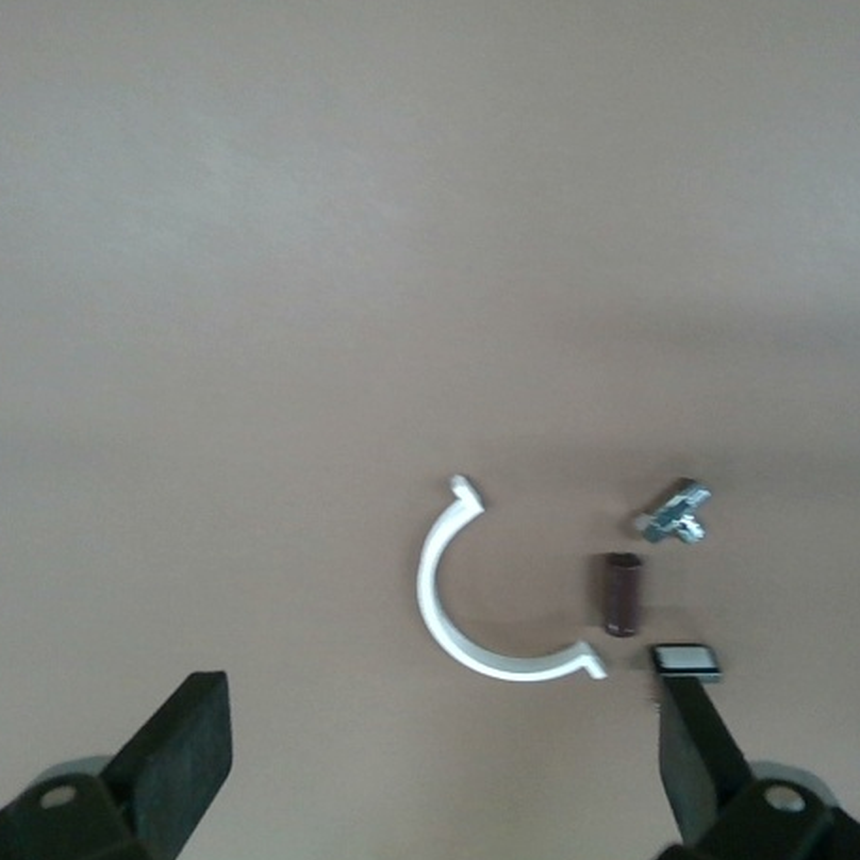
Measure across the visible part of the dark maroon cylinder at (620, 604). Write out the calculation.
Real span ≈ 6.6 cm
Endpoints: (618, 636), (624, 553)
Apparent span = √((624 - 618)² + (636 - 553)²) = 83 px
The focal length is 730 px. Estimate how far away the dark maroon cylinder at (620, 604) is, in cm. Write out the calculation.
Depth = focal length · real span / apparent span = 730 · 6.6 / 83 = 58.0 cm
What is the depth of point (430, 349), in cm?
54.5
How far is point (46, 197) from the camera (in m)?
0.517
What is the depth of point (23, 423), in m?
0.556
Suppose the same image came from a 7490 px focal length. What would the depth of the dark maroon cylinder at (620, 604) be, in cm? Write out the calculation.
Depth = focal length · real span / apparent span = 7490 · 6.6 / 83 = 595.6 cm
